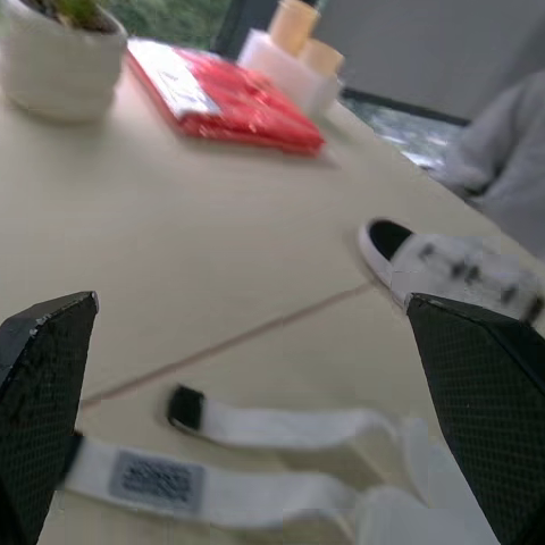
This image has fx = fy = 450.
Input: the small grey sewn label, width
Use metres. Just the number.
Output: 0.020
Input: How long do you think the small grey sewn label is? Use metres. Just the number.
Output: 0.040
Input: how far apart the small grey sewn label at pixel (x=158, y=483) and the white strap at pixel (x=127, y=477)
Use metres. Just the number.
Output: 0.014
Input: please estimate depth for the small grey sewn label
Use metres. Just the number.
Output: 0.192
